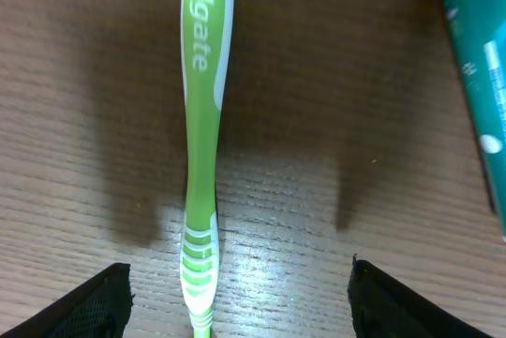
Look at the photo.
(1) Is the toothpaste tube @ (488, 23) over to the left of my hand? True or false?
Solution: False.
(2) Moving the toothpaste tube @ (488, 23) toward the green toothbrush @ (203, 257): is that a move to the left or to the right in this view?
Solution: left
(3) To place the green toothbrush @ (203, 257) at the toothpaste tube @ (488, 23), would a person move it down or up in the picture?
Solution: up
